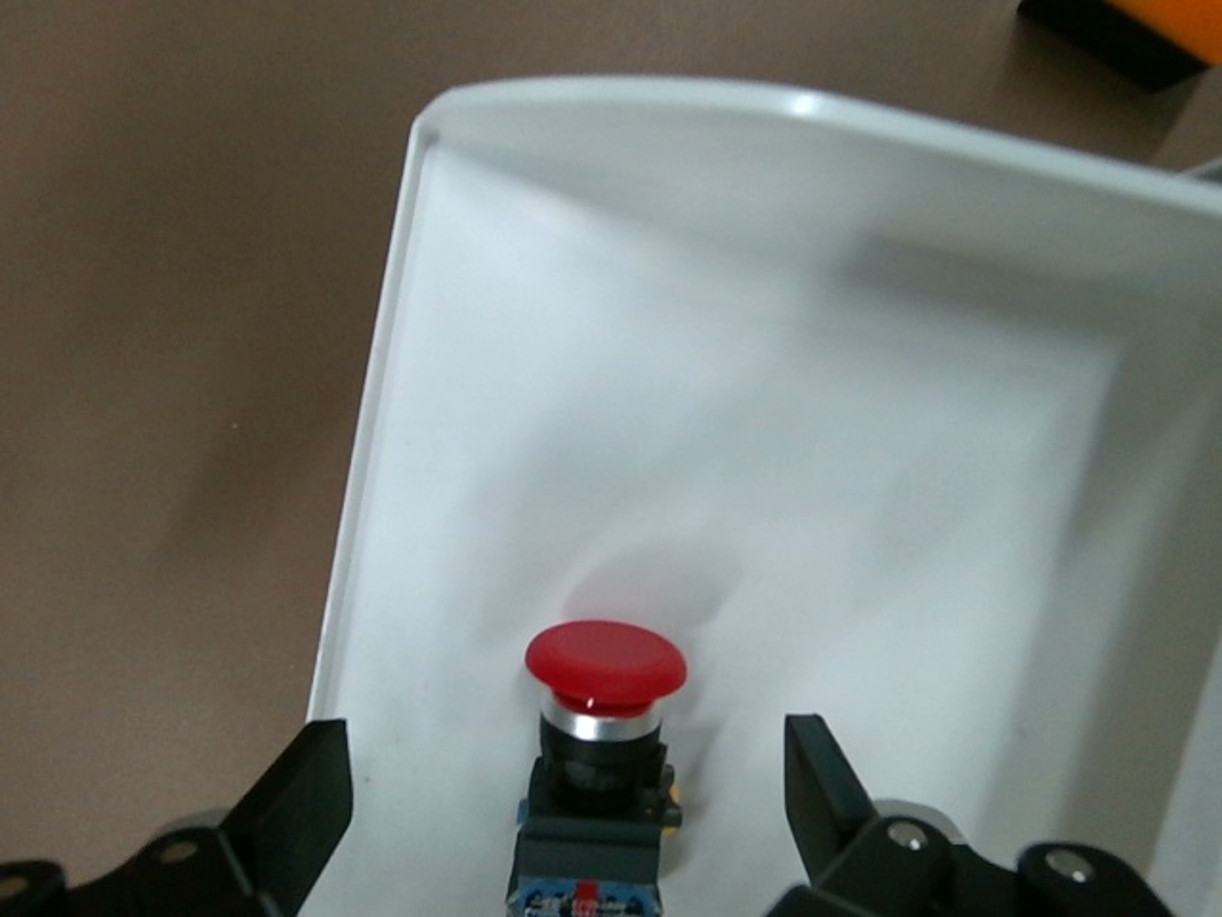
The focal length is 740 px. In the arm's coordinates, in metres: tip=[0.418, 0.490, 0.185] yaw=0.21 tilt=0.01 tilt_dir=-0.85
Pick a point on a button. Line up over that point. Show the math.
Button: pixel (602, 747)
Where the gripper would land: (567, 724)
Error right in the image ~ 0.008 m
Error up in the image ~ -0.006 m
Image right, in the arm's axes = (cos(yaw), sin(yaw)) = (cos(0.21), sin(0.21)) = (0.978, 0.208)
Image up, in the arm's axes = (-sin(yaw), cos(yaw)) = (-0.208, 0.978)
Move = error right * image right + error up * image up = 0.008 * (0.978, 0.208) + (-0.006) * (-0.208, 0.978) = (0.009, -0.004) m
Target = tip + move = (0.418, 0.490) + (0.009, -0.004) = (0.427, 0.486) m
Length of the move = sqrt(0.009**2 + (-0.004)**2) = 0.010 m
Lined up before moving (within 0.02 m)? 0.010 < 0.02, so yes
